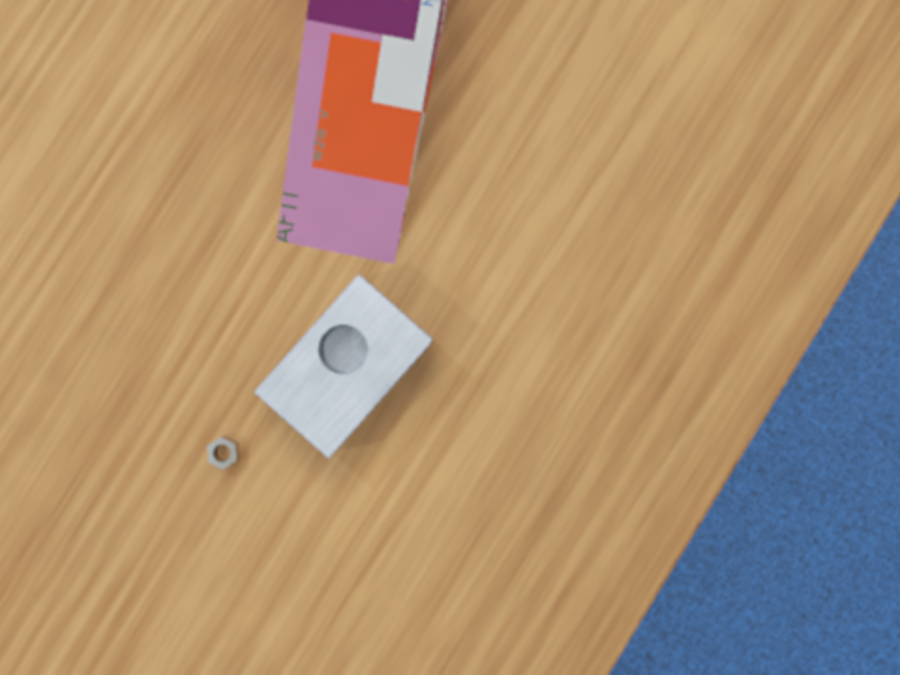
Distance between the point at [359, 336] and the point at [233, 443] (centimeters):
7.6
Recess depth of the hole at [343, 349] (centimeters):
1.7
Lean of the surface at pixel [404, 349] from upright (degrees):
89
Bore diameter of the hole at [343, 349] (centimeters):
2.2
